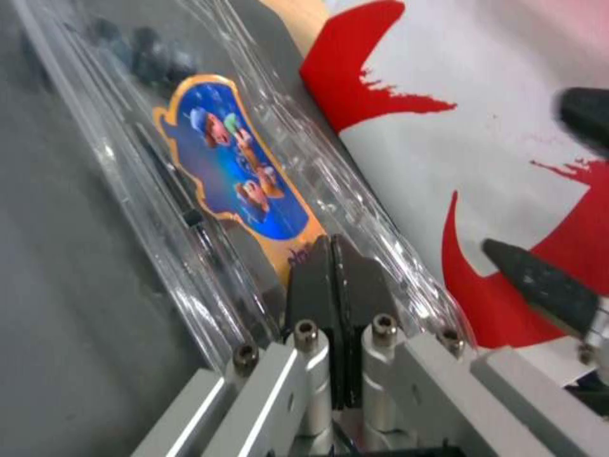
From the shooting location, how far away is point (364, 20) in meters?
0.269

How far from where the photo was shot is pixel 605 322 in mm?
160

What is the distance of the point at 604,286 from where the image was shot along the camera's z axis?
0.653ft

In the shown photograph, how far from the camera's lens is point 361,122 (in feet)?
0.924

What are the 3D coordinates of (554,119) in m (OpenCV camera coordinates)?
(0.162, -0.054, 0.196)

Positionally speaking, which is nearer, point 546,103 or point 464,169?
point 546,103

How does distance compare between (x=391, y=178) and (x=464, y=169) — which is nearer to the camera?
(x=464, y=169)

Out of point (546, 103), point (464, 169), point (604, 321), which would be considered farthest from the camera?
point (464, 169)

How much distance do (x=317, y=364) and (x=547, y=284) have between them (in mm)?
153

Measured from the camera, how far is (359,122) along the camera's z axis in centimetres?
28.3

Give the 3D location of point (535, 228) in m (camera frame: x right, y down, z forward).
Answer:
(0.162, -0.001, 0.213)

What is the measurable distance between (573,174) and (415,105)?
0.110 m

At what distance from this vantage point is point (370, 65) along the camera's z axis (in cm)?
26.8

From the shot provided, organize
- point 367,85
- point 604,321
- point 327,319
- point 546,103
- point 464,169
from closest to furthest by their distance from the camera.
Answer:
1. point 327,319
2. point 604,321
3. point 546,103
4. point 464,169
5. point 367,85

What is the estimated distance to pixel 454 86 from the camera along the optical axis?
22.7cm

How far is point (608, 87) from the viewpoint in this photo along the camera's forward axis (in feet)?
0.592

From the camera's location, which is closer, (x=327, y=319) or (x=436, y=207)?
(x=327, y=319)

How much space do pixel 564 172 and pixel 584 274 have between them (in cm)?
5.3

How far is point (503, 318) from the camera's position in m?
0.234

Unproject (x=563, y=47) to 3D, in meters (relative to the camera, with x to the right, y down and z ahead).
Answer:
(0.160, -0.085, 0.188)

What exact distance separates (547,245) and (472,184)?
57mm

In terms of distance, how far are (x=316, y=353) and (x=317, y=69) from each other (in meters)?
0.257

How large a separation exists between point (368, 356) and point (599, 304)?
15.2cm
